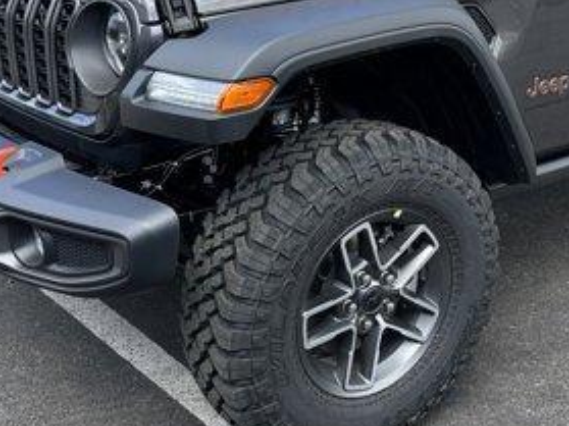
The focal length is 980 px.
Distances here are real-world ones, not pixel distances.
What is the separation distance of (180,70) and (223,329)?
2.07 ft

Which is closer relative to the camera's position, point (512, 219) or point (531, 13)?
point (531, 13)

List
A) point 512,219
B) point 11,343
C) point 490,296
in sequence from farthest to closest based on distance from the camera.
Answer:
point 512,219
point 11,343
point 490,296

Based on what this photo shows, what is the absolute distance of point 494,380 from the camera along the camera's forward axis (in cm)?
308

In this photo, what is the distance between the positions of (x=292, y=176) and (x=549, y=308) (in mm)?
1461

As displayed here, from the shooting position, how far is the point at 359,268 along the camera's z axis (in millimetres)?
2655

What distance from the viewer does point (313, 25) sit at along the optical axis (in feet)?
7.89

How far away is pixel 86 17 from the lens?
2568 mm

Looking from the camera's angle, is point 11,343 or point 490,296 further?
point 11,343

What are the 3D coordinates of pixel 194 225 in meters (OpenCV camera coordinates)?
(-0.25, 0.03, 2.90)

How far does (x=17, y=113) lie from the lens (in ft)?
9.69

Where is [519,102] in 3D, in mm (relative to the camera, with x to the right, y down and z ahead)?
(732, -342, 3002)

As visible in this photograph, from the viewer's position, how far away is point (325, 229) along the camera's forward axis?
2.47m

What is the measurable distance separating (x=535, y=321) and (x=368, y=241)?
1.06 meters

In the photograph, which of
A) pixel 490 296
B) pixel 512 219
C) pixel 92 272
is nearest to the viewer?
pixel 92 272

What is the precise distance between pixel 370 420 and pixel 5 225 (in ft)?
3.51

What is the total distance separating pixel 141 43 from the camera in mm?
2403

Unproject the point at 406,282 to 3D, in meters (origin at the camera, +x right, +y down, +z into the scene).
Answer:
(0.34, 0.19, 2.73)

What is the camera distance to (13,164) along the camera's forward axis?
8.51 ft

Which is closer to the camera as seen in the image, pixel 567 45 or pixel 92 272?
pixel 92 272

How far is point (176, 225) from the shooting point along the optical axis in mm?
2348

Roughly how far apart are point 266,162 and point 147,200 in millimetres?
328

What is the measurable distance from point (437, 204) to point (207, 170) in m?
0.67
